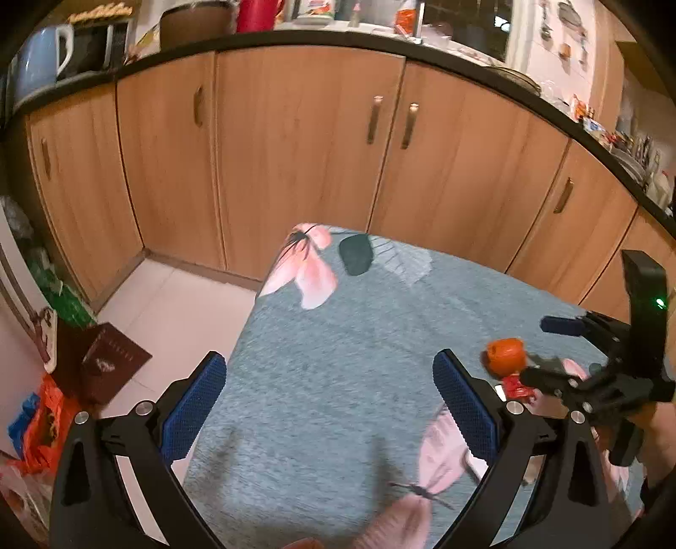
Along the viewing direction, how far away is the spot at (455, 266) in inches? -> 13.6 in.
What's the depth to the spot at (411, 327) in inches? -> 9.8 in.
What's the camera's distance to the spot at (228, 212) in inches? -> 26.5 in.
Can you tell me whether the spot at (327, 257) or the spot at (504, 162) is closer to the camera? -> The spot at (327, 257).
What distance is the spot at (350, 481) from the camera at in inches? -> 5.6 in.
